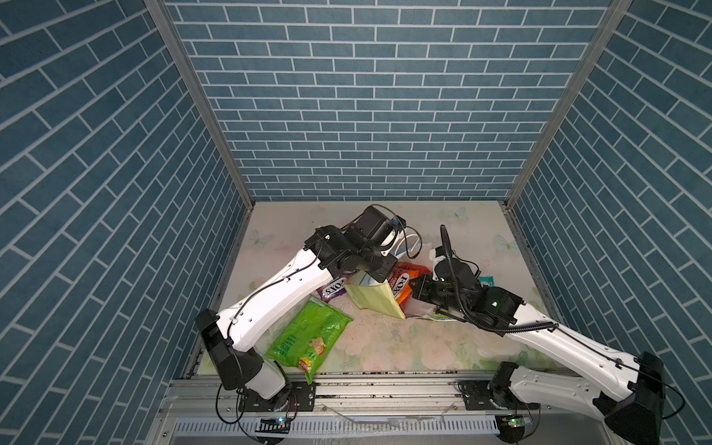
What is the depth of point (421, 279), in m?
0.66
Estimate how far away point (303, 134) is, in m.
1.01
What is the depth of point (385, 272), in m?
0.60
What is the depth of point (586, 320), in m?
0.84
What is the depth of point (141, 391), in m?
0.67
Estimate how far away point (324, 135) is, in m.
1.02
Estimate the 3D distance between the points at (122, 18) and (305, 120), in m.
0.49
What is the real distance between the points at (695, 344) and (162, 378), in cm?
126.1
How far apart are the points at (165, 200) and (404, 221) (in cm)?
65.8
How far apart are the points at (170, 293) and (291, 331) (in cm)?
35.5
